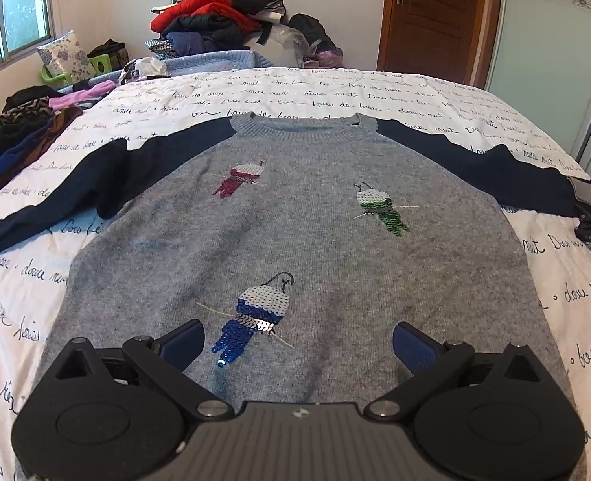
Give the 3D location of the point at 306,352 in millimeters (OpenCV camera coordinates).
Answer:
(7, 68, 171)

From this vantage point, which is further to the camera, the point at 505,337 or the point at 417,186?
the point at 417,186

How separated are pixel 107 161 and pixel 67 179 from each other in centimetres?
5.6

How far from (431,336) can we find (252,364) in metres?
0.120

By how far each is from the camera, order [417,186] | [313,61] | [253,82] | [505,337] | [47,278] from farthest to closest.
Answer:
[313,61], [253,82], [417,186], [47,278], [505,337]

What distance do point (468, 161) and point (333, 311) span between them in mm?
297

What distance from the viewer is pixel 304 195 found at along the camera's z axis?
28.4cm

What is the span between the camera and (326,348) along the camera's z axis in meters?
0.174

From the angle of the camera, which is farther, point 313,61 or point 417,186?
point 313,61

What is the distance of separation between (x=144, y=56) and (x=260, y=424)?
2998mm

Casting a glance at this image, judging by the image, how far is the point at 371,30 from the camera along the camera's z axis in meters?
1.902

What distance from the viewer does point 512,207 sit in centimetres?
27.7

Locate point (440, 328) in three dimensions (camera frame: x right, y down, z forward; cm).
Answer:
(10.0, 6.0, 17.9)

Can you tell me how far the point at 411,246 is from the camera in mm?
235

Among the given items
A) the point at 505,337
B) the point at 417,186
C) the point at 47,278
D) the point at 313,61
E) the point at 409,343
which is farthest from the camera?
the point at 313,61

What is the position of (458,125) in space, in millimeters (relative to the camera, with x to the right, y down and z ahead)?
(292, -211, 441)

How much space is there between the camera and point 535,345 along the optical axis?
15.9 cm

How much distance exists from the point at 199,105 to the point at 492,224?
494mm

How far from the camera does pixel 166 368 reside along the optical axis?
0.072m

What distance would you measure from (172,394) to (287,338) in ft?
0.402

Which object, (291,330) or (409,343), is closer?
(409,343)

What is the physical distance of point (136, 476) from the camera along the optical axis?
0.034 metres

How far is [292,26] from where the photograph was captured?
1.810 meters
